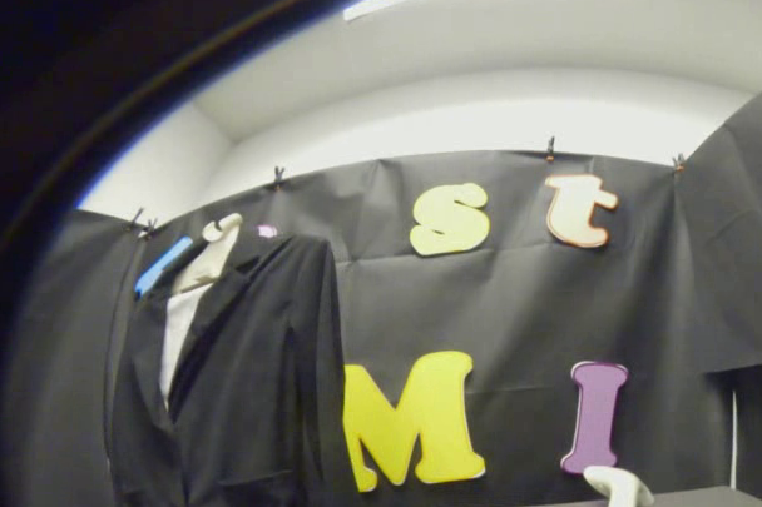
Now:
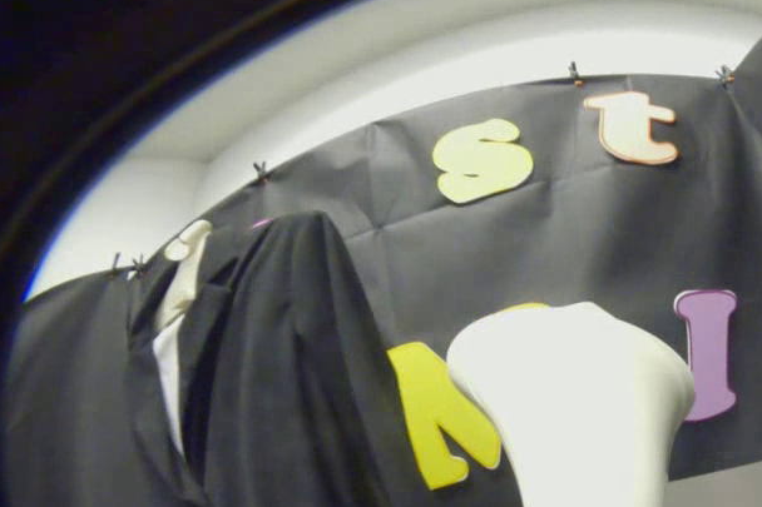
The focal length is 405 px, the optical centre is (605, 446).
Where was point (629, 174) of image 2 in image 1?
[562, 253]
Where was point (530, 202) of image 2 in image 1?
[477, 265]
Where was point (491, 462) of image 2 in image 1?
[398, 479]
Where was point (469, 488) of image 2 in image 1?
[376, 497]
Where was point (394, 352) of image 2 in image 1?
[345, 367]
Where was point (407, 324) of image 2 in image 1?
[355, 350]
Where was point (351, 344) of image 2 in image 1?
[323, 347]
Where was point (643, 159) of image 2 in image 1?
[577, 242]
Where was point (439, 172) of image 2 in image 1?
[414, 223]
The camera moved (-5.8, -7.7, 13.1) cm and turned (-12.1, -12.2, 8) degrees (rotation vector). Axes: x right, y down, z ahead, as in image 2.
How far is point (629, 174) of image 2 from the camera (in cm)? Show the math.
Match in image 1: (562, 253)
Lens distortion: too large to triangulate
Depth by eye ≈ 60.4 cm
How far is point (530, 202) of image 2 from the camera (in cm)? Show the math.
Match in image 1: (477, 265)
Lens distortion: too large to triangulate
Depth by eye ≈ 61.4 cm
